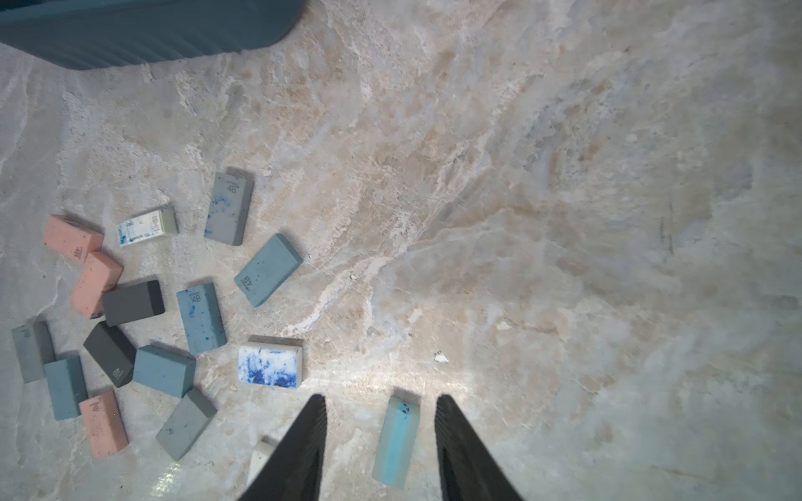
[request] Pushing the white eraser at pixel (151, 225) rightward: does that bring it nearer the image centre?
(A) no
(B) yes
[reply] B
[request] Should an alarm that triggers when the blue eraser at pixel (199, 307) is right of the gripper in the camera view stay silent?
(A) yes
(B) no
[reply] A
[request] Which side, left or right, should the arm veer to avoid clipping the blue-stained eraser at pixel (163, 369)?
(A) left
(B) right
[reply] B
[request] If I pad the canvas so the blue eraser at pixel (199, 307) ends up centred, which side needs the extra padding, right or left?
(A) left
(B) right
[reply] A
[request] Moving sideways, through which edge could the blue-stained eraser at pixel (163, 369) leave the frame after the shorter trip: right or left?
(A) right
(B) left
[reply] B
